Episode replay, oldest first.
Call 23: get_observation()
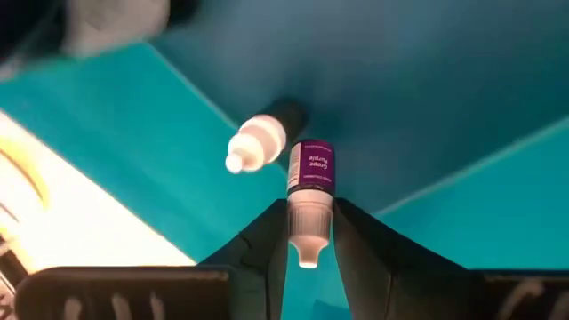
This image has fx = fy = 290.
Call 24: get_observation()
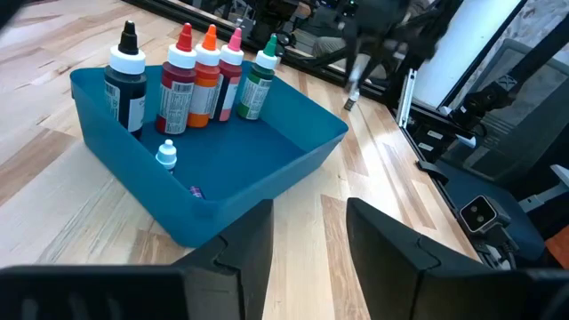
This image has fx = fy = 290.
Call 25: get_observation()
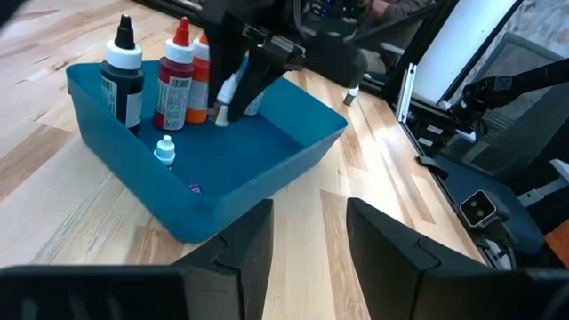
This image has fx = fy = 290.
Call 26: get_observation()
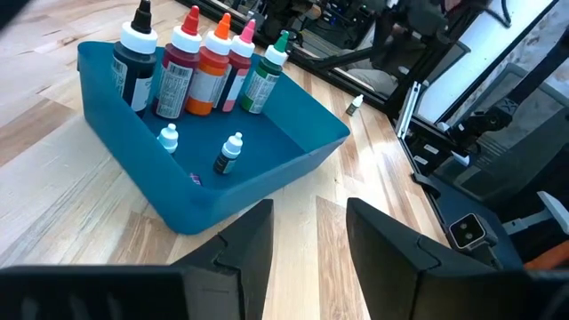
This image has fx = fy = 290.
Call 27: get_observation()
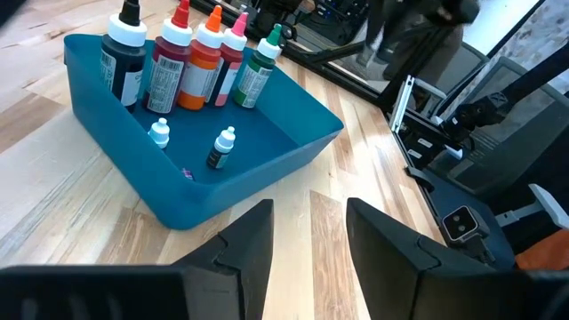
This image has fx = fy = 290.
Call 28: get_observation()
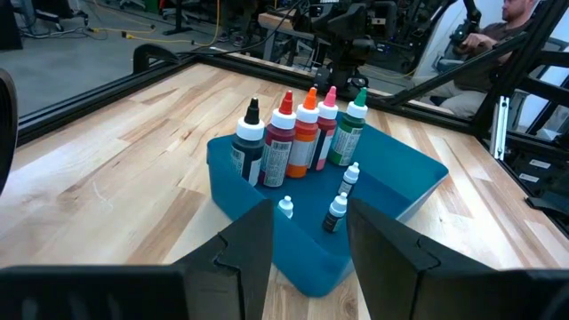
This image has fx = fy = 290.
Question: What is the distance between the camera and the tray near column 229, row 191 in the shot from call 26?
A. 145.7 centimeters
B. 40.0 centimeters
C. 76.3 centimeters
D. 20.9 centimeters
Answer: D.

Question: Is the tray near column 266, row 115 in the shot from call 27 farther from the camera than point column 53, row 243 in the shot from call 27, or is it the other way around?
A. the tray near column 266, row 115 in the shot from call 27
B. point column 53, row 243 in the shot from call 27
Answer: A.

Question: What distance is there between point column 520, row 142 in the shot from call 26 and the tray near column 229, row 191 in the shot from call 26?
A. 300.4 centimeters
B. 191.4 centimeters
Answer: B.

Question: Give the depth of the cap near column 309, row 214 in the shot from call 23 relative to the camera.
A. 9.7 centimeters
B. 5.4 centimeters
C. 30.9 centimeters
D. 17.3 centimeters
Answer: A.

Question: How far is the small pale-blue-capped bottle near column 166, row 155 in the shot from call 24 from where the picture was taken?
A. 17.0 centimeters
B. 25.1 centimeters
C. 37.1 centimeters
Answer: B.

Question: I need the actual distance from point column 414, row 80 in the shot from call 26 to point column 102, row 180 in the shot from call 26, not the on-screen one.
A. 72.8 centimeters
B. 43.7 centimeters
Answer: A.

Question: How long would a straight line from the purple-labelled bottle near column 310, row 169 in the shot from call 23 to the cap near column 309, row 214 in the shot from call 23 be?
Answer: 1.7 centimeters.

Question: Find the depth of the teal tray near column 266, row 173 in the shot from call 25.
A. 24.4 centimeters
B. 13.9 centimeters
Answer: A.

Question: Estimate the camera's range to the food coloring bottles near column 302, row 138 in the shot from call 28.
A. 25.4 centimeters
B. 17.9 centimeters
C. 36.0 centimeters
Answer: C.

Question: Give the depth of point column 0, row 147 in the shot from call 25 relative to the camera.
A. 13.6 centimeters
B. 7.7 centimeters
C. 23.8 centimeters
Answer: C.

